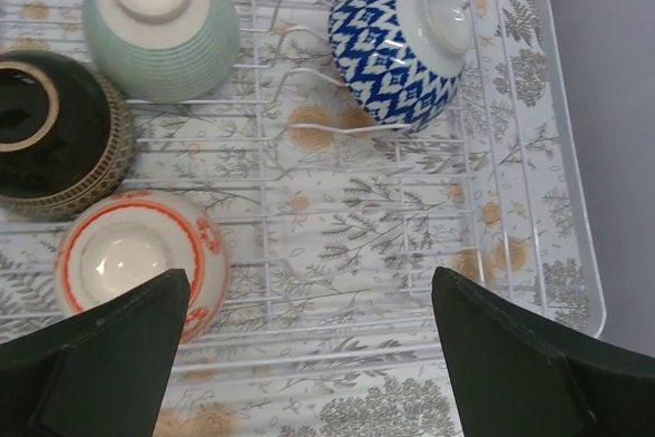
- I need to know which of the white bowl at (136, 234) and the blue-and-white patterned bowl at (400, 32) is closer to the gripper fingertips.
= white bowl
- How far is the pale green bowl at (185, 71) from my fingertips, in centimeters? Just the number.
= 20.8
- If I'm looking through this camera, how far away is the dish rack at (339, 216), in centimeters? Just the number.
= 35.5
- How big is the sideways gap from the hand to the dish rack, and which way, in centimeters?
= 2.1 right
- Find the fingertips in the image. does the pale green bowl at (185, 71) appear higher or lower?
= higher
